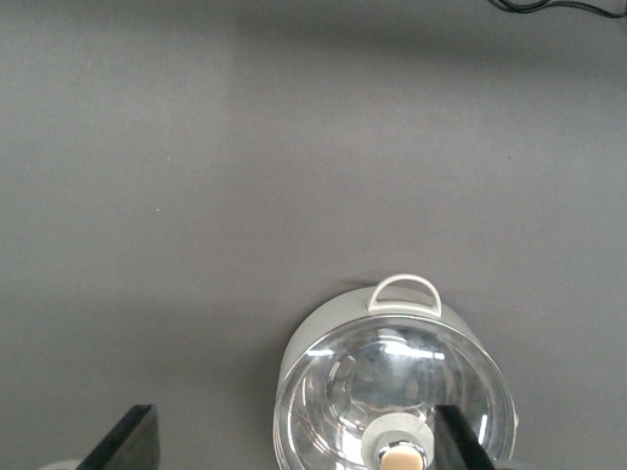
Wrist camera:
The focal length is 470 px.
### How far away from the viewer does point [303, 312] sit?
about 0.583 meters

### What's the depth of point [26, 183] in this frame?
about 0.574 meters

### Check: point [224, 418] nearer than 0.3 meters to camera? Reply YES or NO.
NO

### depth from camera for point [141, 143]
about 0.566 meters

